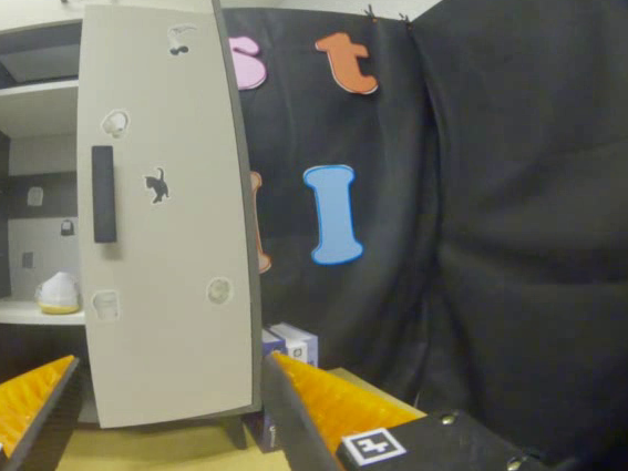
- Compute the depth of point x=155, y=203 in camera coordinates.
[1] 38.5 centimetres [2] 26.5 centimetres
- [1] 38.5 centimetres
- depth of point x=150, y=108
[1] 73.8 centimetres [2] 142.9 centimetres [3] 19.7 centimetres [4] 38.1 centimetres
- [4] 38.1 centimetres
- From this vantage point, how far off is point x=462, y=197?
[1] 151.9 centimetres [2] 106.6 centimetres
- [2] 106.6 centimetres
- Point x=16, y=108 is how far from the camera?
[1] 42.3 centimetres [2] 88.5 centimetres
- [1] 42.3 centimetres
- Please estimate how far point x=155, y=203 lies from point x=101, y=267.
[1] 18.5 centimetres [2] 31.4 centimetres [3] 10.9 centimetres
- [3] 10.9 centimetres
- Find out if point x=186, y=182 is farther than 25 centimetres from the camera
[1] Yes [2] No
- [1] Yes
